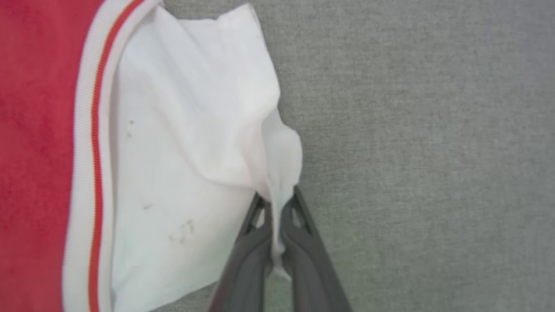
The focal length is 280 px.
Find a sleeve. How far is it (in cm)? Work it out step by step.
Pixel: (181, 159)
Opposite edges: (206, 285), (207, 18)
Span in pixels = sqrt((207 - 206)**2 + (285 - 18)**2) = 267 px
True span ~ 12.4 cm
Depth = focal length * true span / span in pixels = 280 * 12.4 / 267 = 13.0 cm
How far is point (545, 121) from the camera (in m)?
0.149
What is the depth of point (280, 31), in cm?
13.6
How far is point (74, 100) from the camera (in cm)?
11.9
